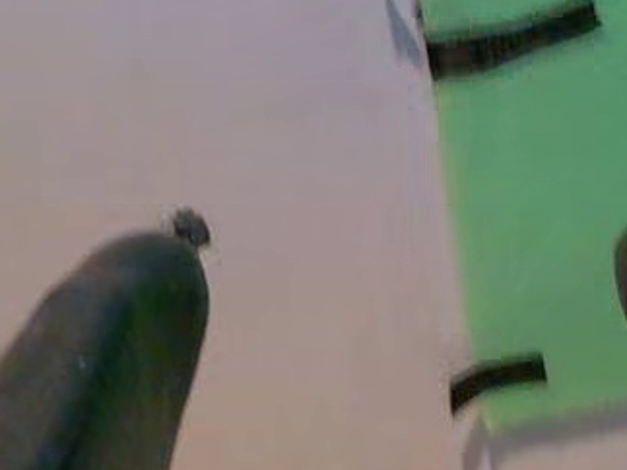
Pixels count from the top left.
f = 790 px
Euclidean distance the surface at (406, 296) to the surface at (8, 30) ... 167 millimetres
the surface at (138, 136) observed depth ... 272 millimetres
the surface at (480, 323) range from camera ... 308 millimetres
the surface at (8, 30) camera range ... 255 millimetres
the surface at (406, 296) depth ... 302 millimetres
